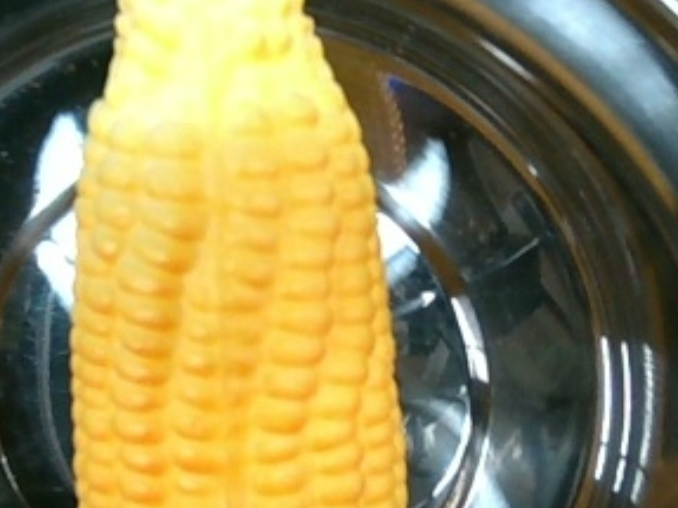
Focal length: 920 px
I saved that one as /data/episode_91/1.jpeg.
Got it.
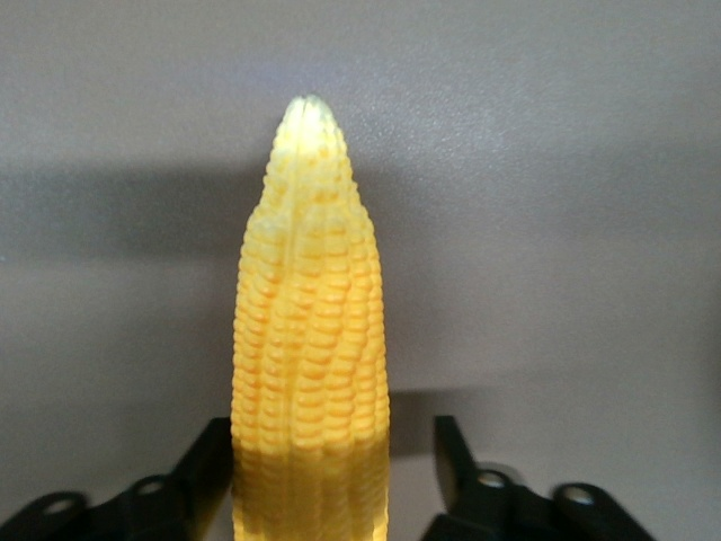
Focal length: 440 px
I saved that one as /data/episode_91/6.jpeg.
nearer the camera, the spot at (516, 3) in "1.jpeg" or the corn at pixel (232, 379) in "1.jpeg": the corn at pixel (232, 379) in "1.jpeg"
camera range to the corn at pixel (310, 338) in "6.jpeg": 12 cm
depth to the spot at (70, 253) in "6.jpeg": 14 cm
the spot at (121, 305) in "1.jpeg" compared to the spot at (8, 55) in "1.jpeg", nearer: the spot at (121, 305) in "1.jpeg"
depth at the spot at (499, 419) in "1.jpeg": 22 cm
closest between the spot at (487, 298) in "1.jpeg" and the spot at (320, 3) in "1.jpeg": the spot at (320, 3) in "1.jpeg"
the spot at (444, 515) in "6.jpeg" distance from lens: 9 cm
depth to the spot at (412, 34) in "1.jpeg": 16 cm
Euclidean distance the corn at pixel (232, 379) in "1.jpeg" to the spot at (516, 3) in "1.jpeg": 7 cm
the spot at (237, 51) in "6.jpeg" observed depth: 13 cm
